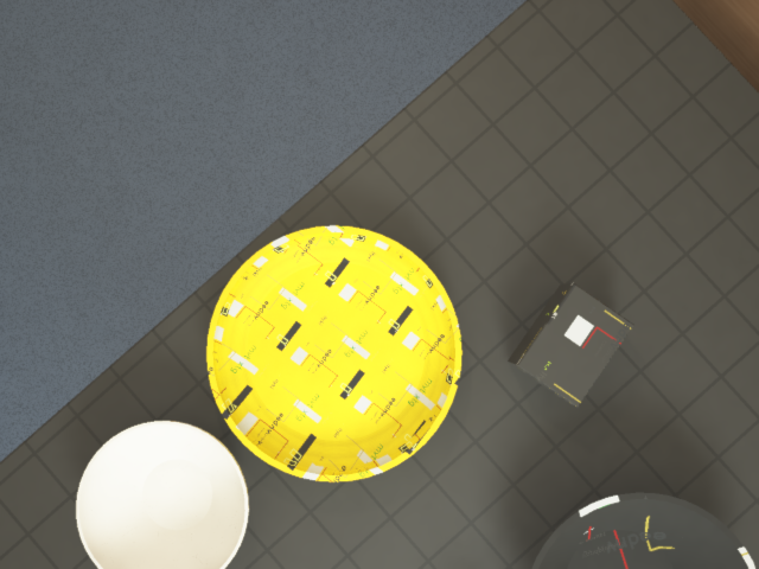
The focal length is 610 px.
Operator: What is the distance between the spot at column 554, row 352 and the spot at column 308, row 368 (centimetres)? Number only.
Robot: 16.4
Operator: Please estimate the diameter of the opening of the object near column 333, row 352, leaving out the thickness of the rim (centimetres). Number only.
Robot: 16.0
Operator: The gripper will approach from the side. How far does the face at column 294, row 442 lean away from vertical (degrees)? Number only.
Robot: 61
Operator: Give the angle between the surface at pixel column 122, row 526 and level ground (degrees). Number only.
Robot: 34
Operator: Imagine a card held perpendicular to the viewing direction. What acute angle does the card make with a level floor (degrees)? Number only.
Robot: 2
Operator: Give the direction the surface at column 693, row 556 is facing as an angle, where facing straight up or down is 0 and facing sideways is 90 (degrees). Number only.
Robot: 48
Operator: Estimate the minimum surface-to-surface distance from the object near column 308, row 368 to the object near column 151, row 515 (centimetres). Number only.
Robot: 1.0
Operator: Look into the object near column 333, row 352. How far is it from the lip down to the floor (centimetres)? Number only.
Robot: 1.7
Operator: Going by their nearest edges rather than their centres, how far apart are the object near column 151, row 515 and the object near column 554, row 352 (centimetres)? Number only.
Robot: 19.0
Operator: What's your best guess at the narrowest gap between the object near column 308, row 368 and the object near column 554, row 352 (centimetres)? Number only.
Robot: 3.4
